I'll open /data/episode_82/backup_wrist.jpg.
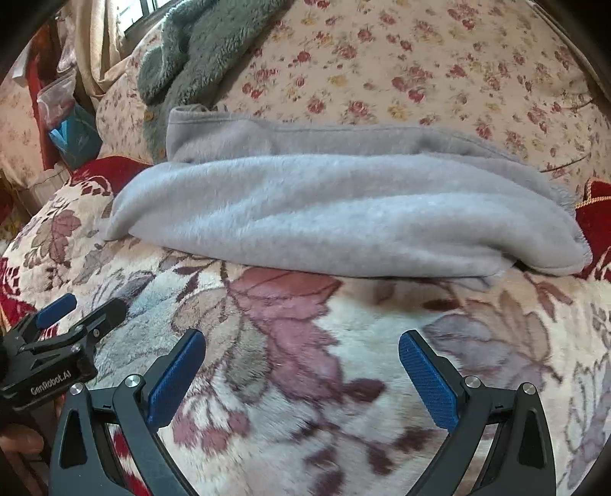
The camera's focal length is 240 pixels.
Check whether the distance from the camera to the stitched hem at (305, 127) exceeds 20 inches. No.
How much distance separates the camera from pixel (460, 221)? Roughly 5.7 inches.
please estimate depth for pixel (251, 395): Roughly 5.2 inches.
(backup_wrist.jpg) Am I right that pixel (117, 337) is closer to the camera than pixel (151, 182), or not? Yes.
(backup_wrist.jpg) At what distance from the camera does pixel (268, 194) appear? Roughly 7.7 inches.
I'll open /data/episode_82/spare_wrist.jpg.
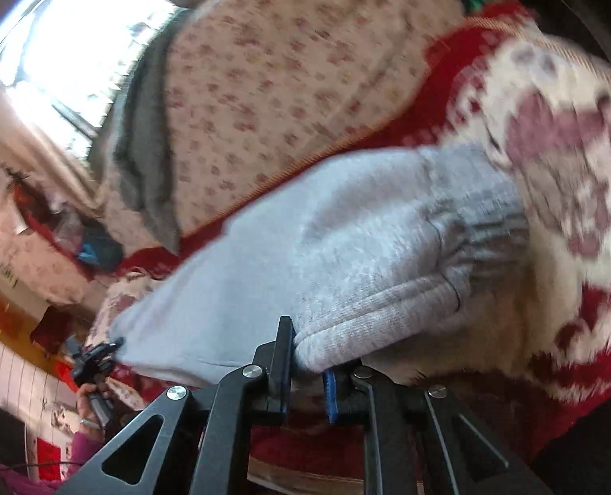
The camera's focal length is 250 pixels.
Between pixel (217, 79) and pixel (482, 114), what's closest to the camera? Pixel (482, 114).
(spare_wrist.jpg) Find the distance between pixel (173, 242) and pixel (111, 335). Roughly 13.9 inches.
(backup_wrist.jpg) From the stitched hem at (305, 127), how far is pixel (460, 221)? Roughly 10.7 inches.
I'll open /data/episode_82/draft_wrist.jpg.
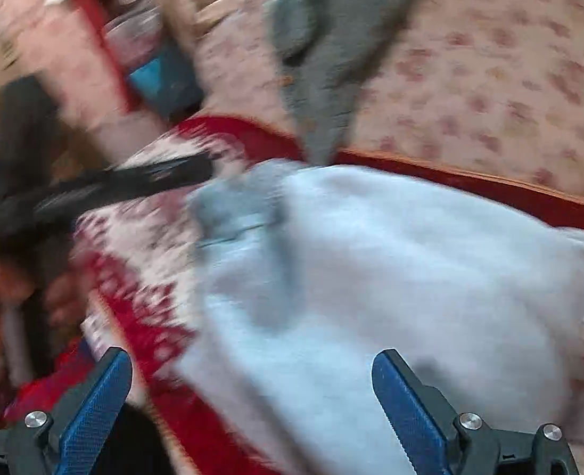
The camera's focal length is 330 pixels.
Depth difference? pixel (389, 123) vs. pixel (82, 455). Roughly 17.7 inches.
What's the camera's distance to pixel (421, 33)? Roughly 16.9 inches.
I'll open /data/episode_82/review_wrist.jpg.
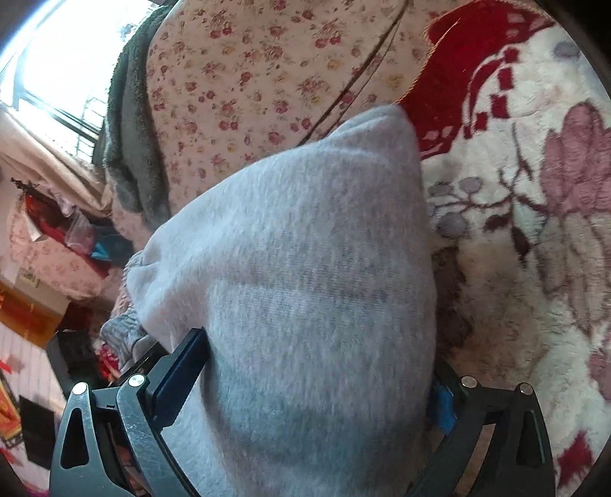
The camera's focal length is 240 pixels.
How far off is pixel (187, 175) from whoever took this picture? Roughly 21.1 inches.
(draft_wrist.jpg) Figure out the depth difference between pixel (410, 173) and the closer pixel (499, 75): Roughly 5.1 inches.
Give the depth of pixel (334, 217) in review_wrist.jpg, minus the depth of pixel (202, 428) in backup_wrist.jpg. -1.1 inches.
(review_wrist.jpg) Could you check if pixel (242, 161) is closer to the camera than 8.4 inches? No.
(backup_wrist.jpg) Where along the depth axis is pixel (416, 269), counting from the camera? Roughly 6.3 inches.
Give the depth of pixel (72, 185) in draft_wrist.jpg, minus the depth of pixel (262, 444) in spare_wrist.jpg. -1.8 inches.
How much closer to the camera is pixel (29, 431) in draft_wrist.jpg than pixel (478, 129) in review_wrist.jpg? 4.3 inches.
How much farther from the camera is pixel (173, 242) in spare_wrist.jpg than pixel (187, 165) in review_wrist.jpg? 7.4 inches.
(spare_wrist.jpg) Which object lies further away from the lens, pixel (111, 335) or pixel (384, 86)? Pixel (111, 335).
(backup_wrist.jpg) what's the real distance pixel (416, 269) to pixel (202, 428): Roughly 7.4 inches.
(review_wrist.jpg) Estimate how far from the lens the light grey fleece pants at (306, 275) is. Roughly 3.4 inches.
